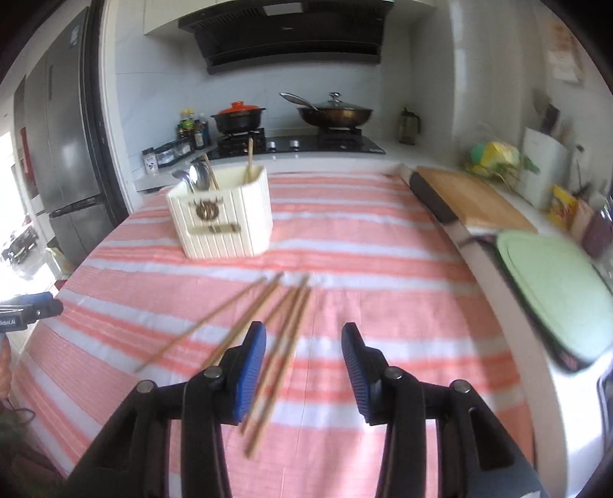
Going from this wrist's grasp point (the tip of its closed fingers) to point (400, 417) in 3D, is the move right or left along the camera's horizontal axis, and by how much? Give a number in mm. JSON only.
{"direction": "right", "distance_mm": 27}

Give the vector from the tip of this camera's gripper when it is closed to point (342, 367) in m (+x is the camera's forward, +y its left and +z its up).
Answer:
(0.102, -0.041, -0.073)

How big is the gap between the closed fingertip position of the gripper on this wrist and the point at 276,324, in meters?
0.161

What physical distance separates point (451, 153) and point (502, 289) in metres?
0.699

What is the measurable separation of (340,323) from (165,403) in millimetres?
236

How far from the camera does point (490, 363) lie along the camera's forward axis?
20.1 cm

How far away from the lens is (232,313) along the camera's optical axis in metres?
0.297

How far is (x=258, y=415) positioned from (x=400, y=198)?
22.38 inches

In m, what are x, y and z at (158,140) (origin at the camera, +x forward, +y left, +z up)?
(0.860, 0.693, 0.598)

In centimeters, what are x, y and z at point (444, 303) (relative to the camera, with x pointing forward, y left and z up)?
(28.5, -20.0, -5.5)

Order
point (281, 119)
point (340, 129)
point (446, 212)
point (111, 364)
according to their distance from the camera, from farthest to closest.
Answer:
point (281, 119) → point (340, 129) → point (446, 212) → point (111, 364)

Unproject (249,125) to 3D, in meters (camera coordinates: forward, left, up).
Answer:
(0.871, 0.228, 0.600)

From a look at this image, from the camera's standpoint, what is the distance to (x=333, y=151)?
0.755 metres

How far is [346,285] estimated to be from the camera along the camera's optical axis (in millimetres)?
327

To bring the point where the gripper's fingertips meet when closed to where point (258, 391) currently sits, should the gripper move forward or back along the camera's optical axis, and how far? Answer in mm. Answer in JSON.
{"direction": "forward", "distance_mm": 84}

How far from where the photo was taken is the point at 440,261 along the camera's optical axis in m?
0.358

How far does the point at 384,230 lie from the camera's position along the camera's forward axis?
43.5 cm

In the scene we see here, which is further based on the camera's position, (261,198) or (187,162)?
(187,162)

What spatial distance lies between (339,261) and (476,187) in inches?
17.49

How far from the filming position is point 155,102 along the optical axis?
75.6 cm

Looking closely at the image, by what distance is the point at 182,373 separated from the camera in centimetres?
22.5

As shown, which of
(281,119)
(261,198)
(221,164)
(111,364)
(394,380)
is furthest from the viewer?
(281,119)

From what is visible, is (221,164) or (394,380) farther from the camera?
(221,164)

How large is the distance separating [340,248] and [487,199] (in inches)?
14.89

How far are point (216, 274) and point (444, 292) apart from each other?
13.95 inches

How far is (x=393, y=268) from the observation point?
0.350m
